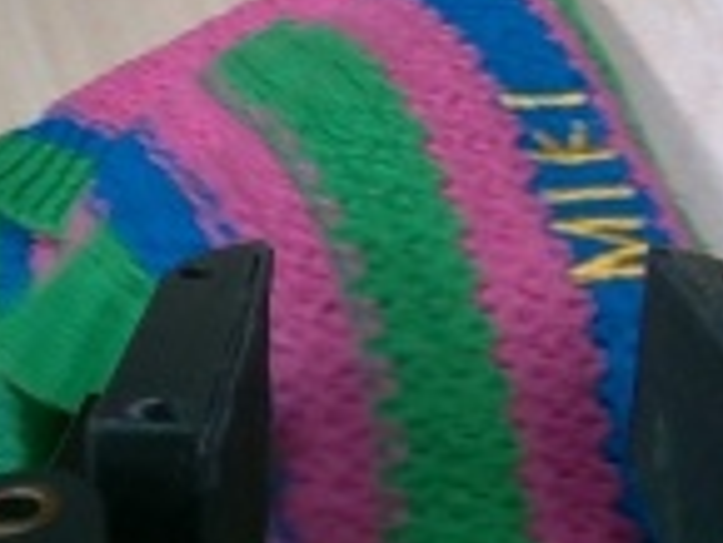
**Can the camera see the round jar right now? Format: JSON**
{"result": false}

